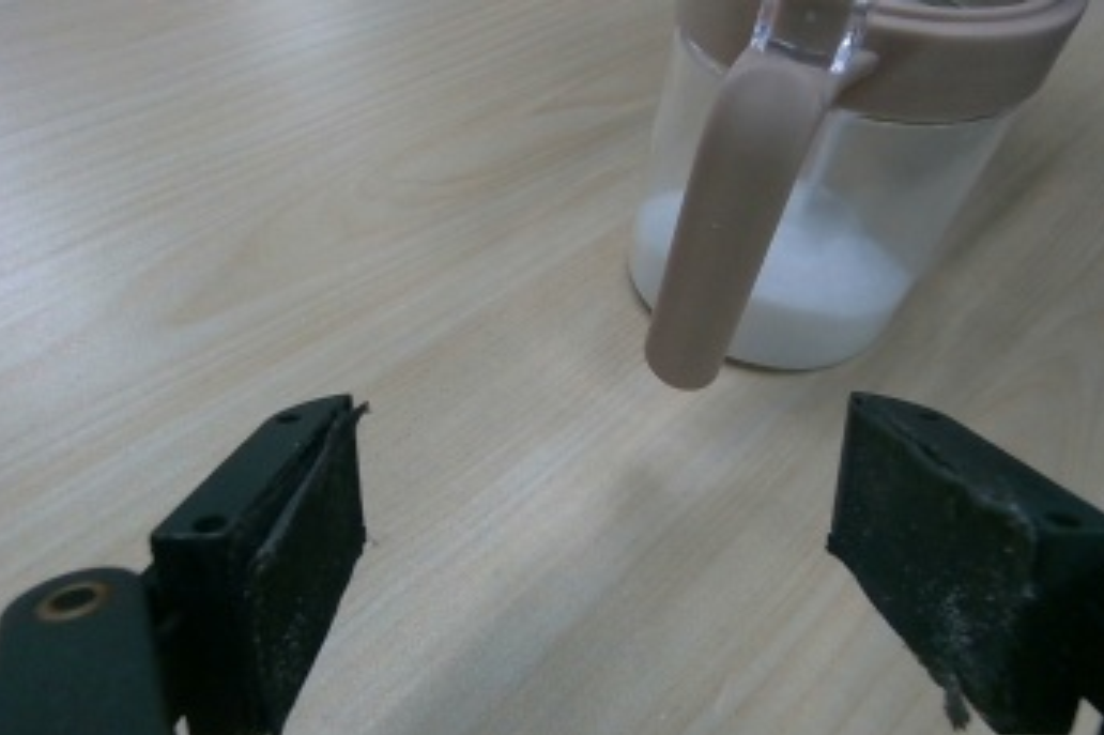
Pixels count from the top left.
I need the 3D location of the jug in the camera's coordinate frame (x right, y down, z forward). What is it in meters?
(0.057, -0.052, 0.129)
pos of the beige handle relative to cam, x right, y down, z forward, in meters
(0.038, -0.047, 0.114)
